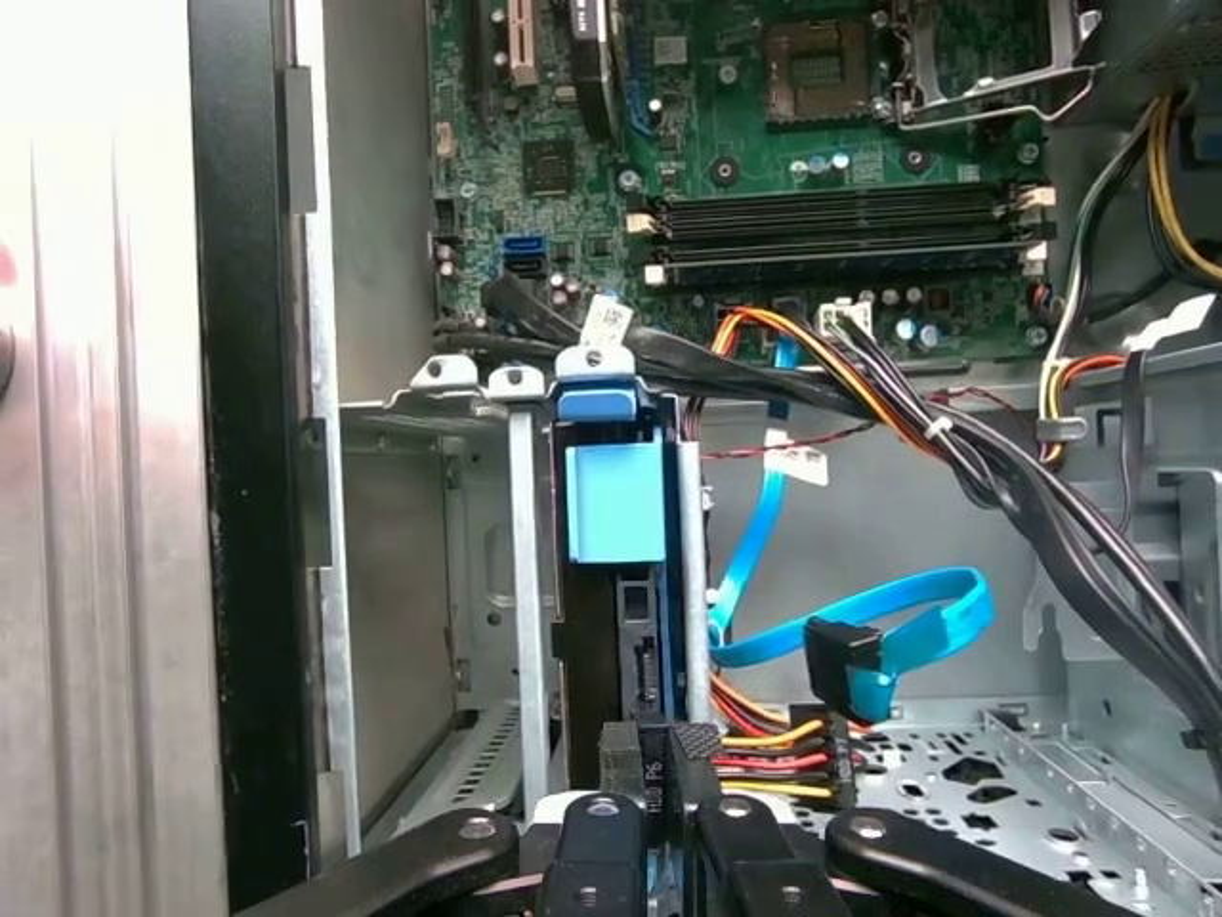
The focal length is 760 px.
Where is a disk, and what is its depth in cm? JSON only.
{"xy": [615, 572], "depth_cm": 17.2}
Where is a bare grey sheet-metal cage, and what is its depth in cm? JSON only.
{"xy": [499, 572], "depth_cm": 32.7}
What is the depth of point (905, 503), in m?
0.32
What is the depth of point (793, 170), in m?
0.30
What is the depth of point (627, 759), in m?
0.14
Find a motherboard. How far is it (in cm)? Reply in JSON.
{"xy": [841, 113], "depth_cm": 29.9}
